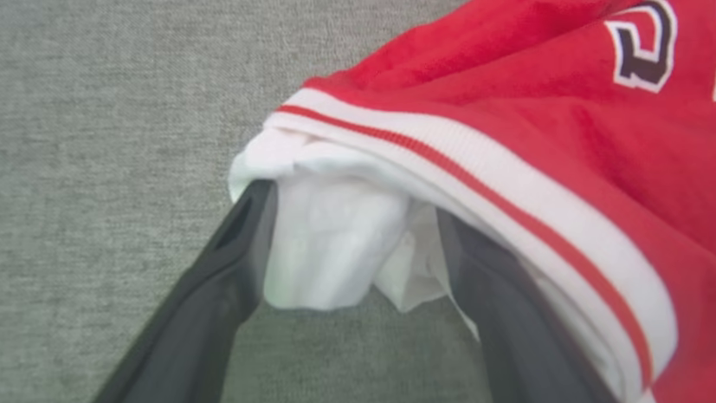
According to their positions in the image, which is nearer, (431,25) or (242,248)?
(242,248)

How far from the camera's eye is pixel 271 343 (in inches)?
4.89

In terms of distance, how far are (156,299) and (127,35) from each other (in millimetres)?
89

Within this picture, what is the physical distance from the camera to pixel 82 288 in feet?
0.397

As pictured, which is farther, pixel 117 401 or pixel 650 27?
pixel 650 27

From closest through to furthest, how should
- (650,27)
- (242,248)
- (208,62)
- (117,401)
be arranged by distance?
(117,401) < (242,248) < (650,27) < (208,62)

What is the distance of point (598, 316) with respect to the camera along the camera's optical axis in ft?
0.255

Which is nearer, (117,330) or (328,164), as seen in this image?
(328,164)

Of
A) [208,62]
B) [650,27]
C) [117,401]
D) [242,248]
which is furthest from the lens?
[208,62]

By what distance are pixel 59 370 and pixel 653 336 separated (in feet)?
0.466

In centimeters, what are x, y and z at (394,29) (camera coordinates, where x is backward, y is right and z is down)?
(-15.3, 1.3, -6.4)

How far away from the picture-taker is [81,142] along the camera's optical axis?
5.11 inches

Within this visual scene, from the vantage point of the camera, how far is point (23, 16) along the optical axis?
14.0cm

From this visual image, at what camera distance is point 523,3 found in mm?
125

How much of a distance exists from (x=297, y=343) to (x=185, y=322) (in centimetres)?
6.0

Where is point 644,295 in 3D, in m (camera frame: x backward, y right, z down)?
(-0.080, 0.055, 0.018)

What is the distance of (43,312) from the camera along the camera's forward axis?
0.389 ft

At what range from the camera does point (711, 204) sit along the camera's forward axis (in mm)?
96

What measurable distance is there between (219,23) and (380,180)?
0.094 meters

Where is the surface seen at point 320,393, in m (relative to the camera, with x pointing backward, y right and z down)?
(-0.124, -0.010, 0.053)

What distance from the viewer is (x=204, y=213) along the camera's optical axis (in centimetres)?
12.9

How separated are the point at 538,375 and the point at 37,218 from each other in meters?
0.135

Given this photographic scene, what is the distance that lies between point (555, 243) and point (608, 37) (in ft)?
0.249
